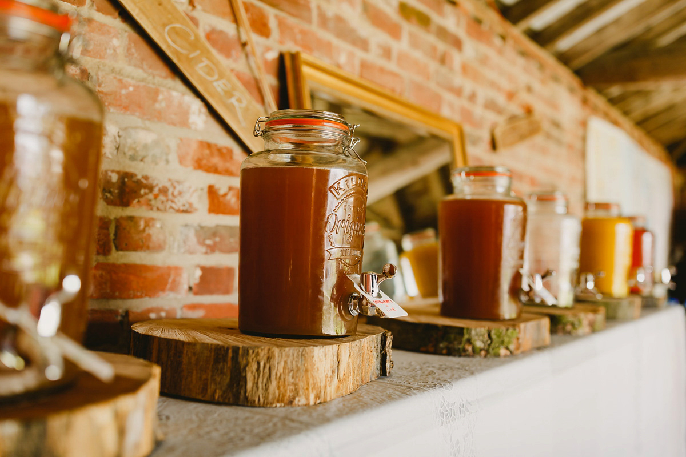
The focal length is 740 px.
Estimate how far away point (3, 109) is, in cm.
69.2
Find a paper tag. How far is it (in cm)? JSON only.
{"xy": [379, 301], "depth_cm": 97.7}
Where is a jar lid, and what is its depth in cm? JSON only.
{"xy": [481, 171], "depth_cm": 134.6}
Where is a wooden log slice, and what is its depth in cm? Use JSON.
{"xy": [258, 361], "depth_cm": 87.0}
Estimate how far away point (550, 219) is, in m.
1.57
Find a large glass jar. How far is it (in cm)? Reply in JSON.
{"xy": [302, 227], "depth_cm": 94.8}
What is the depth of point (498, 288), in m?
1.29
